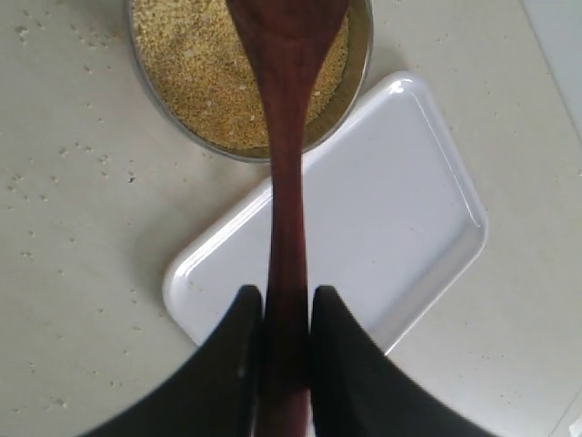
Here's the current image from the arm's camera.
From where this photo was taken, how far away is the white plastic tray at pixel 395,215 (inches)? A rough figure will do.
about 15 in
